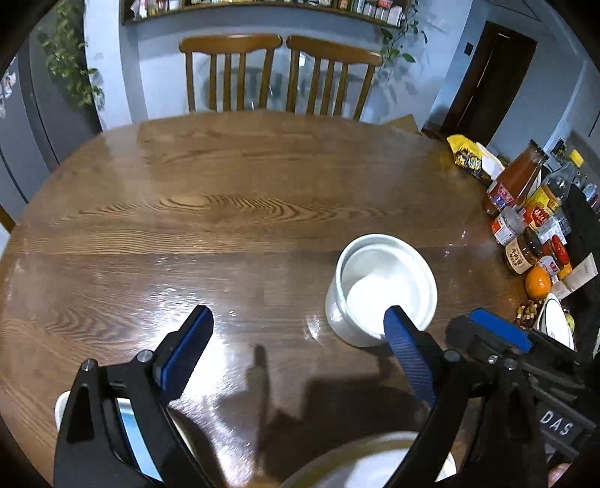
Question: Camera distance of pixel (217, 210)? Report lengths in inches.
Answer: 9.3 in.

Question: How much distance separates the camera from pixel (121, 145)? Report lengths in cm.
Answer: 28.8 cm.

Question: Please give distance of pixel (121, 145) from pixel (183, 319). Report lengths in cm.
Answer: 35.1 cm.

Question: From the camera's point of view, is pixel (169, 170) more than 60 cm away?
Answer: No.

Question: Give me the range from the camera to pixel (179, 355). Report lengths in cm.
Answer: 7.4 cm.

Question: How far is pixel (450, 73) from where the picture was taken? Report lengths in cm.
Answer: 181.4 cm.

